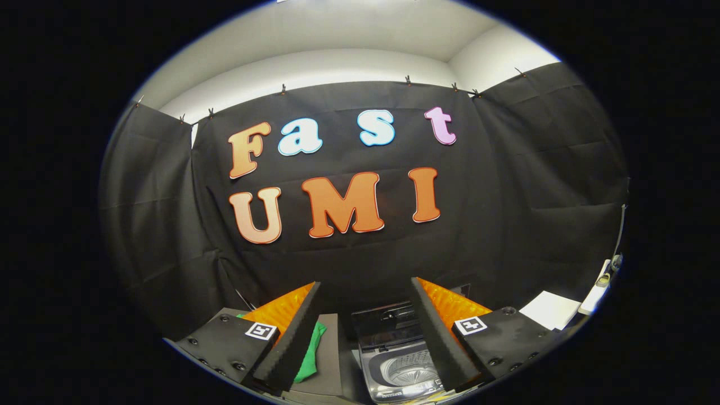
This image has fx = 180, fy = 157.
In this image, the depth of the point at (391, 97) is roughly 85.7 centimeters.
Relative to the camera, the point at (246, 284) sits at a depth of 91.0 centimeters.
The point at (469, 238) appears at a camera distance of 92.6 centimeters.
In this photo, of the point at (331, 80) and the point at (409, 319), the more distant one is the point at (331, 80).
